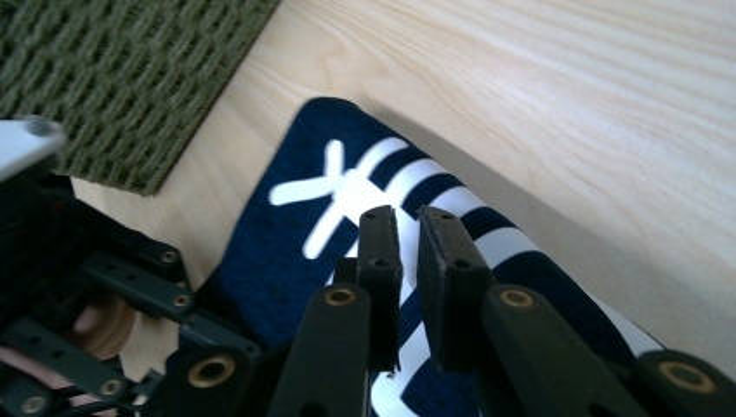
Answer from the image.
The camera depth at the patterned cloth near (348, 186) is fourteen centimetres.
Depth comparison of the point at (226, 289) and the point at (198, 264): the farther is the point at (198, 264).
The depth of the point at (405, 228) is twelve centimetres.
